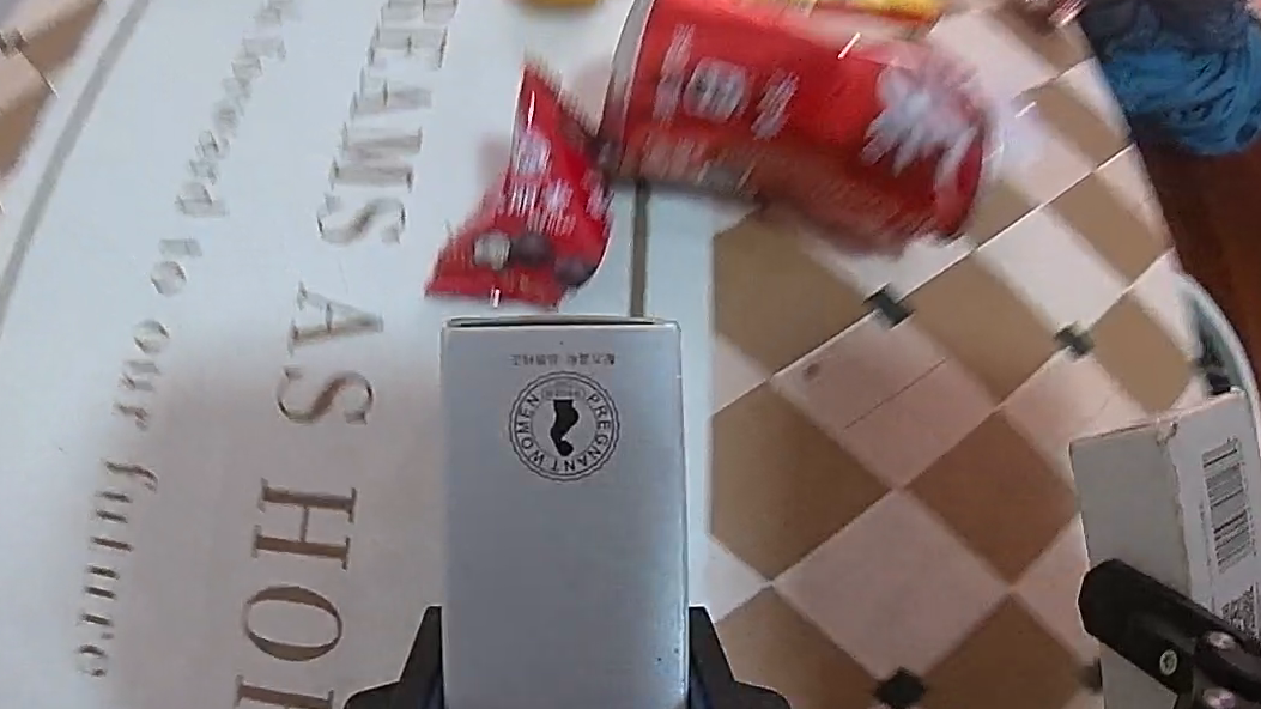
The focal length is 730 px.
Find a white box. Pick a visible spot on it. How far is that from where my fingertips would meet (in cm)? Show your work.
Where the fingertips would meet: at (557, 625), depth ≈ 13.1 cm
White box: at (567, 587), depth ≈ 9.8 cm
Forward = object depth - fingertip depth = 9.8 - 13.1 = -3.3 cm
Right of the fingertips ≈ 0.1 cm
Down from the fingertips ≈ -1.4 cm
Distance = √(forward² + right² + down²) = √((-3.3)² + 0.1² + (-1.4)²) = 3.6 cm
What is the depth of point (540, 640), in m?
0.097
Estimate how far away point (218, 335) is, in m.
0.202
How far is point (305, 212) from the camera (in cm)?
21.5
